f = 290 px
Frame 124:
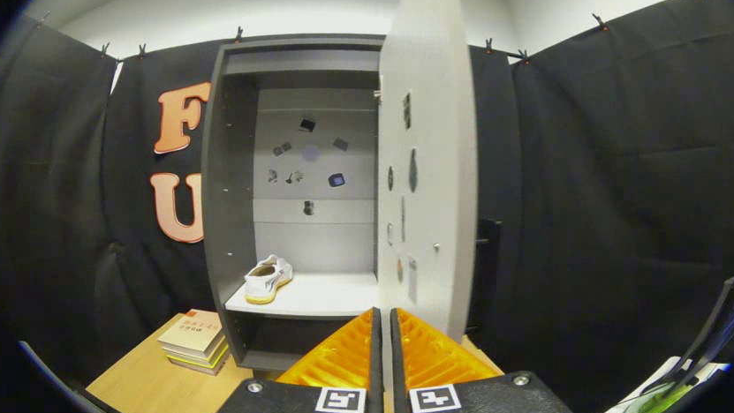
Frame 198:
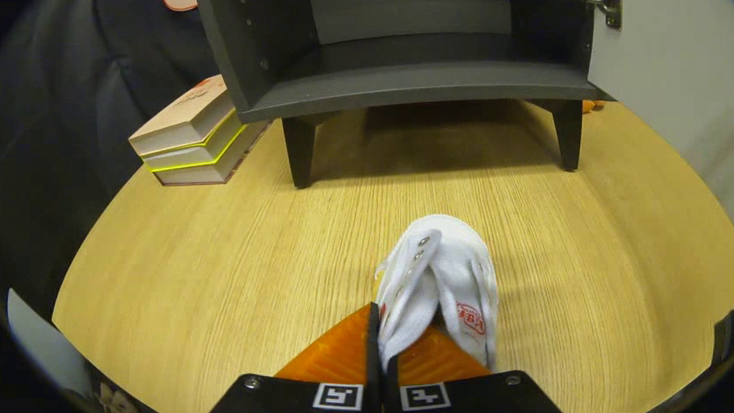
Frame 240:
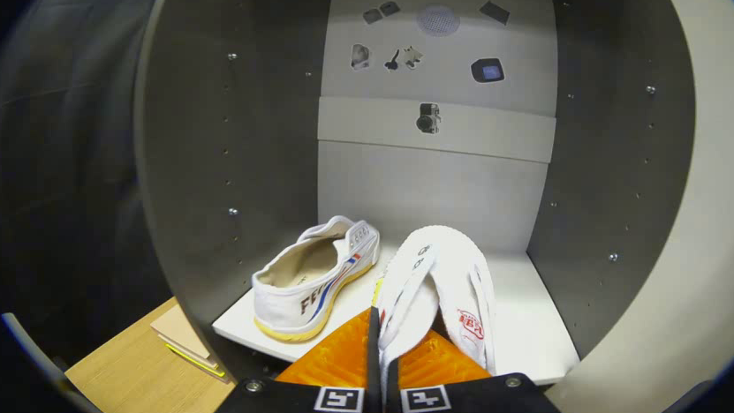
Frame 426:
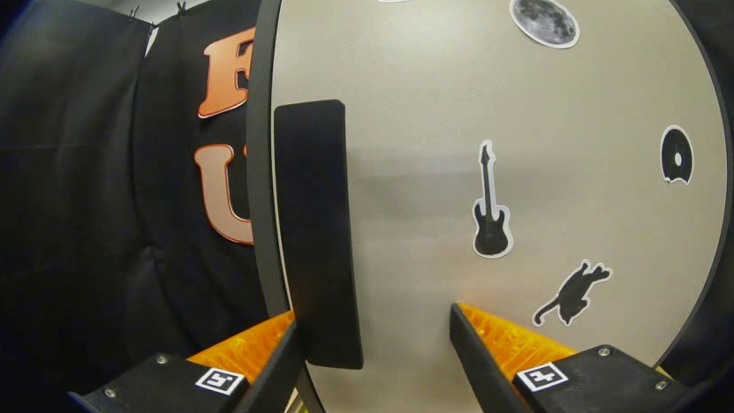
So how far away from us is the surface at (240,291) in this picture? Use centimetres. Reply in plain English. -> Maybe 75.6cm.
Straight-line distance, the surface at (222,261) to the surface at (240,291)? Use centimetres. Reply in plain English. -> It comes to 11.2cm.
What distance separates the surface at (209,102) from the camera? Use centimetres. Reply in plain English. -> The depth is 71.2cm.
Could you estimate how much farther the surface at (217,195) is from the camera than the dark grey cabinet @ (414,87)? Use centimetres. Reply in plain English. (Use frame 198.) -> Estimated 15.5cm.
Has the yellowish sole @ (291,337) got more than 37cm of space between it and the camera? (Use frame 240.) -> Nope.
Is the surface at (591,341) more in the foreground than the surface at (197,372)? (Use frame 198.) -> Yep.
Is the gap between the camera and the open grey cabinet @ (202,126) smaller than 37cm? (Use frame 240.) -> Yep.
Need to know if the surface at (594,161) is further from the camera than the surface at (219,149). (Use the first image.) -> Yep.
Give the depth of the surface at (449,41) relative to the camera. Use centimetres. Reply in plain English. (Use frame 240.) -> Looks like 34.8cm.
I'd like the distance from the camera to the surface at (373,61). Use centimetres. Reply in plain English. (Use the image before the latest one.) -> Approximately 38.2cm.
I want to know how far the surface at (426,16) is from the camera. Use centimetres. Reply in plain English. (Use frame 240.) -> It's 34.2cm away.
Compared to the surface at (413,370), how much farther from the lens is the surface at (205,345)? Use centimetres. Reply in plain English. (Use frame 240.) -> Approximately 15.0cm.
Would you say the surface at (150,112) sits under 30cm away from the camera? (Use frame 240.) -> Yep.
